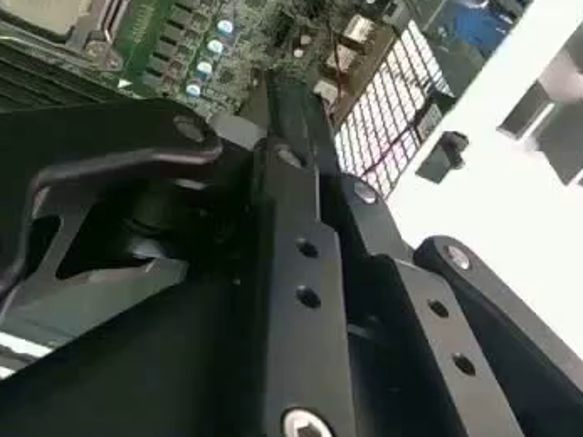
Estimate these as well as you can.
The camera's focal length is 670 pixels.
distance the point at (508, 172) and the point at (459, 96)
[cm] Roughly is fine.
23 cm
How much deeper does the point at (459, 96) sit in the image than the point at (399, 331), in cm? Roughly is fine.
11 cm
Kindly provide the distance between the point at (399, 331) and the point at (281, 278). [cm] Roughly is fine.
2 cm
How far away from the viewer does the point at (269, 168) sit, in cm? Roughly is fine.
12 cm
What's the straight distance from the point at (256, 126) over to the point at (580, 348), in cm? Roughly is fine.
47 cm
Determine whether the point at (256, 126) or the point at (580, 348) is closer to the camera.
The point at (256, 126)
